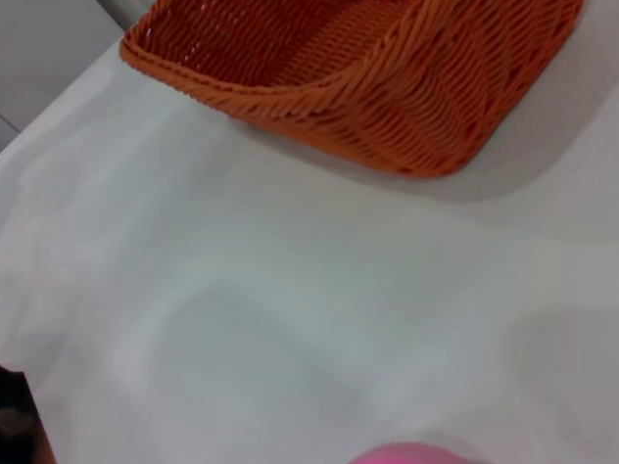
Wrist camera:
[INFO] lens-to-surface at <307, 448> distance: 25 centimeters
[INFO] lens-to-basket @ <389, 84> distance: 23 centimeters
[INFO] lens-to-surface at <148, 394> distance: 33 centimeters
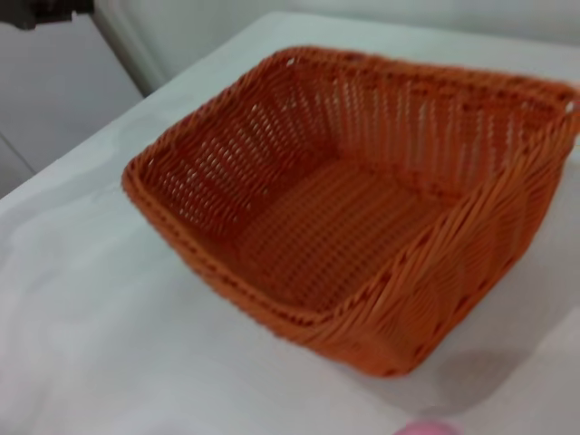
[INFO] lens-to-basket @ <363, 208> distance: 42 centimeters
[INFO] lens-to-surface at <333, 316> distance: 24 centimeters
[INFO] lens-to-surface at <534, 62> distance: 48 centimeters
